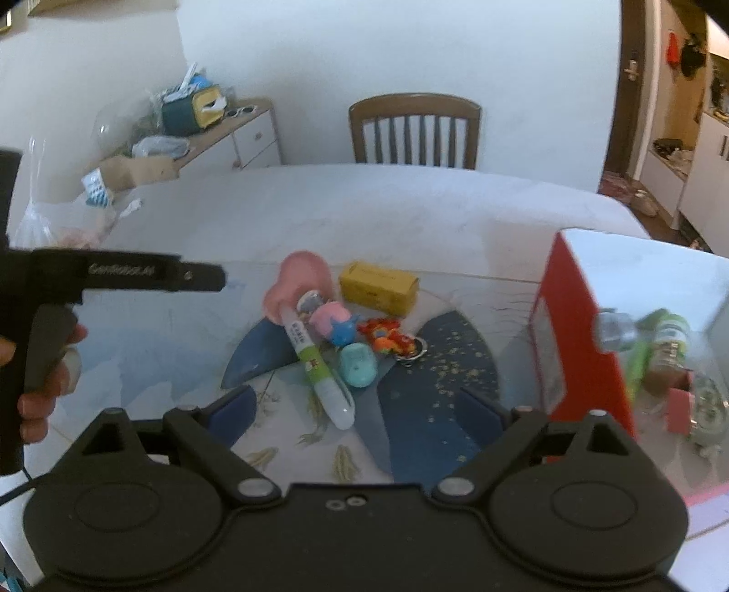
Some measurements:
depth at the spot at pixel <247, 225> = 49 centimeters
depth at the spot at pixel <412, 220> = 46 centimeters
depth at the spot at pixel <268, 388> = 29 centimeters
